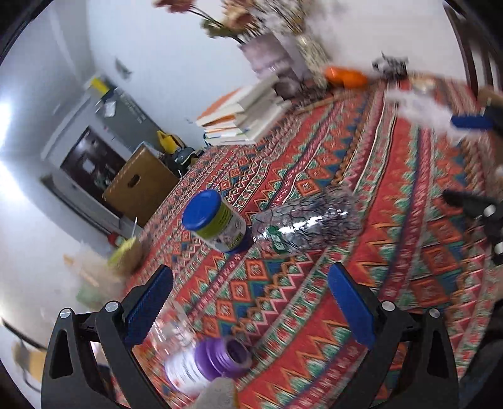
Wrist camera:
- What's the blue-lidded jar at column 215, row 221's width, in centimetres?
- 5.6 cm
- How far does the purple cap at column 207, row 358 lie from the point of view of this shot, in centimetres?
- 14.8 cm
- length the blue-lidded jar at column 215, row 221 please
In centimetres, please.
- 8.7 cm
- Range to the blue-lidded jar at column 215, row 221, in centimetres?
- 22.2 cm
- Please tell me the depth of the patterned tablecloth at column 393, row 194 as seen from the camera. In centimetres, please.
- 19.4 cm
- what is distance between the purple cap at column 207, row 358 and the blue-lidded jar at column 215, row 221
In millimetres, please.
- 153 mm
